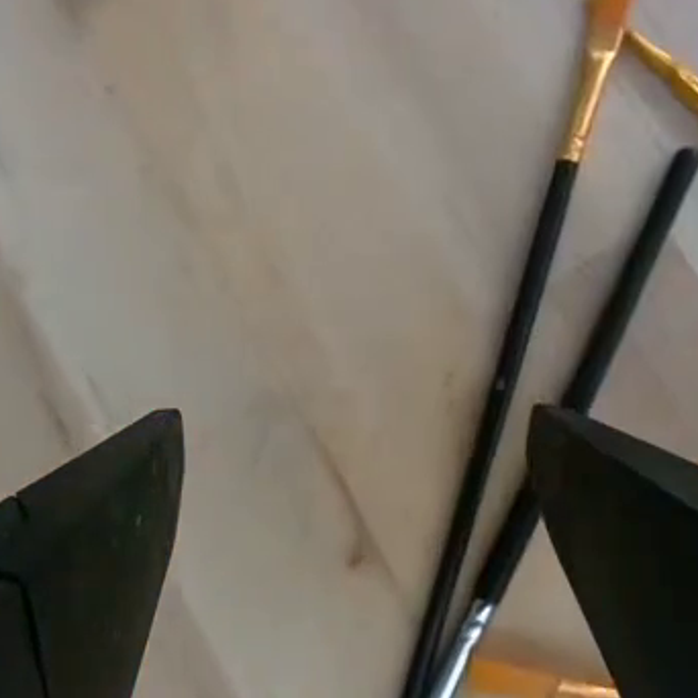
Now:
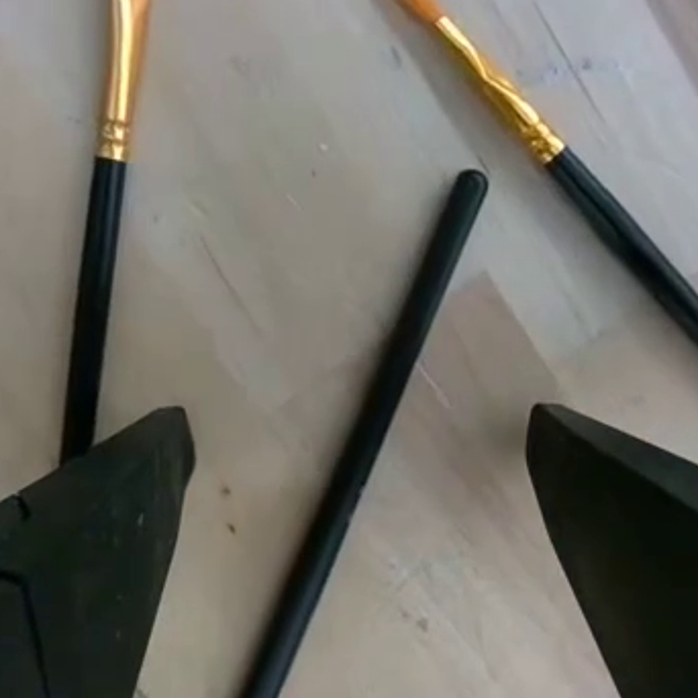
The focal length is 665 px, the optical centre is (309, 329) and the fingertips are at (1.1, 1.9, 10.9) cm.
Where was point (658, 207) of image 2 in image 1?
out of view
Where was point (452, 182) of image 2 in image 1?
[672, 159]
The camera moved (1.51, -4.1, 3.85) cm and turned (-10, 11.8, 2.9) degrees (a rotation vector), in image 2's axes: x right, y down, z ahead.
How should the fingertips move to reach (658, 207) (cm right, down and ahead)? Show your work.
Match in image 1: out of view, so can't triangulate
Depth ~ 10.5 cm
Right of the camera = (x - centre x) * depth / focal length = (658 - 309) * 10.5 / 665 = 5.5 cm
Down from the camera = (y - centre y) * depth / focal length = (207 - 329) * 10.5 / 665 = -1.9 cm
Offset = (right, down, depth) - fingertips = (5.5, -1.9, 10.5) - (1.1, 1.9, 10.9) = (4.4, -3.8, -0.4) cm
Would closing now pinch that exact spot? no
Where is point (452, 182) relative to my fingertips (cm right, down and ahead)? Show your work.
Match in image 1: (672, 159)
Lens distortion: small
With the camera's turn undone = (672, 159) rotated by (10, -11.8, -2.9) degrees = (515, 34)
Disparity in y = 34 - 182 = -148 px
Pixels from centre = 34 - 329 = -295 px
Depth = (focal length * move down - pixels from centre * move ahead) / disparity = (665 * (-4.1) - (-295) * 3.85) / (-148) = (-2726.5 - (-1135.75)) / (-148) = -1590.75 / (-148) = 10.7 cm
Right of the camera = (x - centre x) * depth / focal length = (452 - 309) * 10.7 / 665 = 2.3 cm
Down from the camera = (y - centre y) * depth / focal length = (182 - 329) * 10.7 / 665 = -2.4 cm
Offset = (right, down, depth) - fingertips = (2.3, -2.4, 10.7) - (1.1, 1.9, 10.9) = (1.2, -4.3, -0.2) cm
Would closing now pinch that exact spot? no
